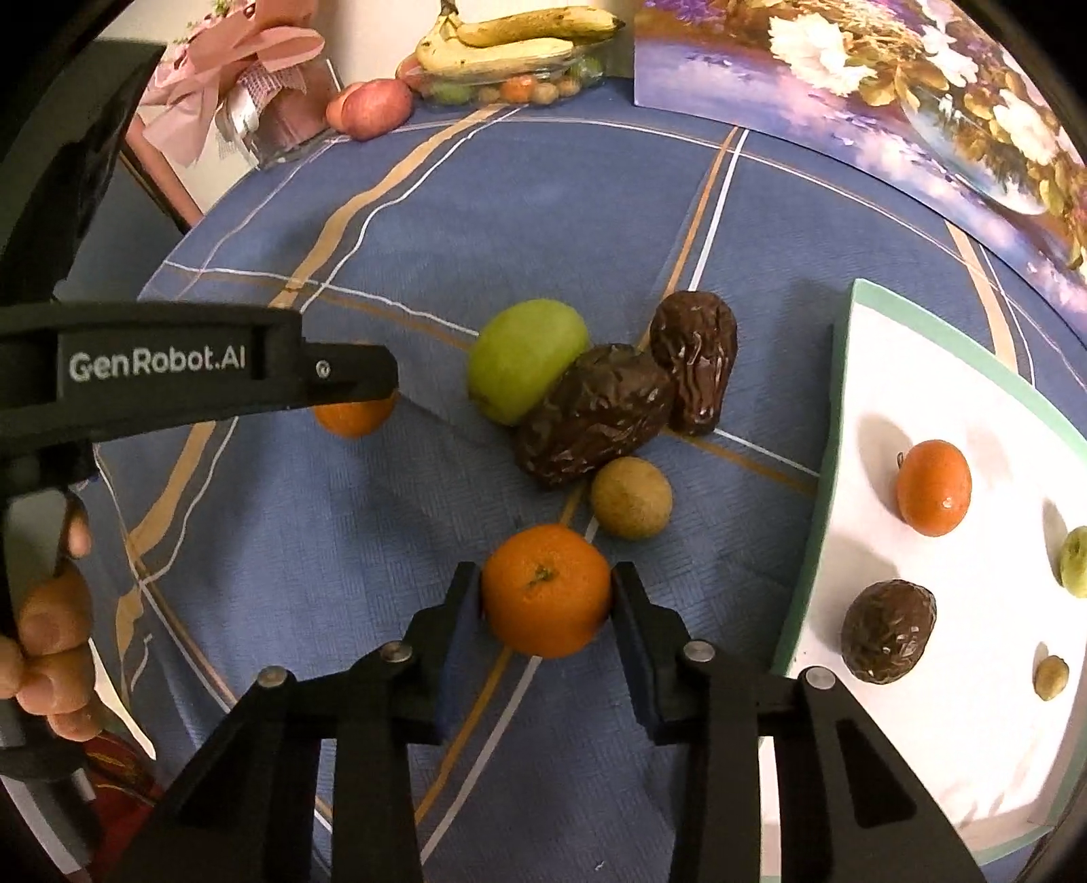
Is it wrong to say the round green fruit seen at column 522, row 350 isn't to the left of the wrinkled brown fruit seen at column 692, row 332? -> yes
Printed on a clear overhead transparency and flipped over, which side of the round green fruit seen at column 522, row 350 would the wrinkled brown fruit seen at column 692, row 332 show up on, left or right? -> left
